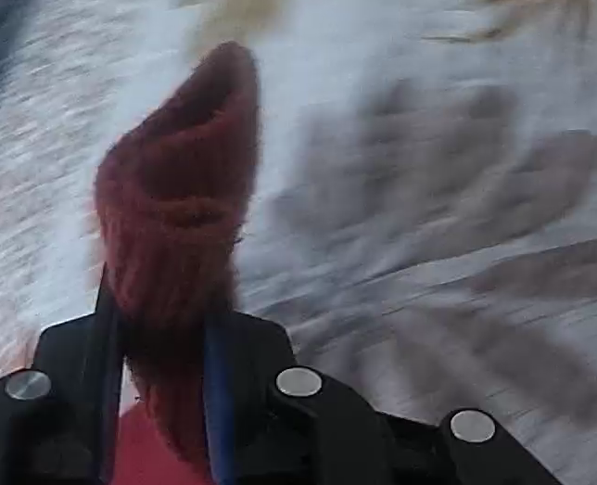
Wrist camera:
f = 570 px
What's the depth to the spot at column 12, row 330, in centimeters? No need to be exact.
42 cm.

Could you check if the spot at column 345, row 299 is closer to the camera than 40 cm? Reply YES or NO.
YES.

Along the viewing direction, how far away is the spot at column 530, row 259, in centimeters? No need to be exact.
19 cm.

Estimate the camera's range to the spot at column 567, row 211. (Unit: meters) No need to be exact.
0.18 m.

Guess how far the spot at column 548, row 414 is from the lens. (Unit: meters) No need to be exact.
0.18 m.

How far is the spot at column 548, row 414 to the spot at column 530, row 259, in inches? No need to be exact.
2 in.

